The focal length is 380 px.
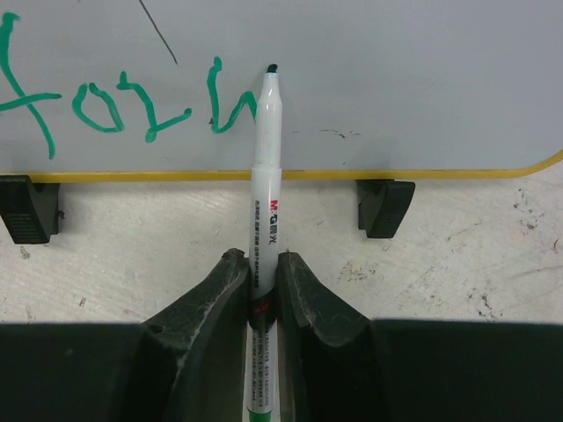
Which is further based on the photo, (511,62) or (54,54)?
(511,62)

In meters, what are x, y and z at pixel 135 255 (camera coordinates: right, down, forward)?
(-0.068, 0.020, 0.173)

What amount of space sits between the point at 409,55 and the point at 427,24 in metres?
0.011

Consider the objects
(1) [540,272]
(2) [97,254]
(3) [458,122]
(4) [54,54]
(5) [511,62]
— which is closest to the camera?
(4) [54,54]

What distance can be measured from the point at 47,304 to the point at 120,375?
16.7cm

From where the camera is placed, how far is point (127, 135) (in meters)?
0.134

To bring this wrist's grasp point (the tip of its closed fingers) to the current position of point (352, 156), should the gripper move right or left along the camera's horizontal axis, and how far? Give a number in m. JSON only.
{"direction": "right", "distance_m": 0.037}

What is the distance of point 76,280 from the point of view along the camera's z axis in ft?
0.552

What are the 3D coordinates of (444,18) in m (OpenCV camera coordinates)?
(0.047, -0.056, 0.112)

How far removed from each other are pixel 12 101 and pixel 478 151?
0.178m

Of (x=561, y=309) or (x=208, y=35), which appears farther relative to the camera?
(x=561, y=309)

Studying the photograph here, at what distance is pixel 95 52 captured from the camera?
0.347 ft

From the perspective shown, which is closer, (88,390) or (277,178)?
(88,390)

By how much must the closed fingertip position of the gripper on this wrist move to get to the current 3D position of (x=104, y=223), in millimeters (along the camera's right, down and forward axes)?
(-73, -12, 22)

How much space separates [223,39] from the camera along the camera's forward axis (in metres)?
0.108

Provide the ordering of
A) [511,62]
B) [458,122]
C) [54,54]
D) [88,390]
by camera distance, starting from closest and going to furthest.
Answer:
[88,390] < [54,54] < [511,62] < [458,122]

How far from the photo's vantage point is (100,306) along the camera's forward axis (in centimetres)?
17.0

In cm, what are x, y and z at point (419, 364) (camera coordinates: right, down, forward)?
(1.1, 1.2, 3.0)

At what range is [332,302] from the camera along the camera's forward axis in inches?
3.54

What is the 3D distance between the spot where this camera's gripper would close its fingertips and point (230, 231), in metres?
0.038

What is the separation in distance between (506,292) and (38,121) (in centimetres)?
23.1

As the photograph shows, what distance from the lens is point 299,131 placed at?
5.67 inches

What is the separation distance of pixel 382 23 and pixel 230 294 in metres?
0.086

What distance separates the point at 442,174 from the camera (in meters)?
0.180

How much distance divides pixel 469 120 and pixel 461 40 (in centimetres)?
4.0

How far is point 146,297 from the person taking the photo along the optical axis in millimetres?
174

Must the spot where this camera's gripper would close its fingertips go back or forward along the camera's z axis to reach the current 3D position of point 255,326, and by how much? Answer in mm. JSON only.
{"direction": "back", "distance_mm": 20}
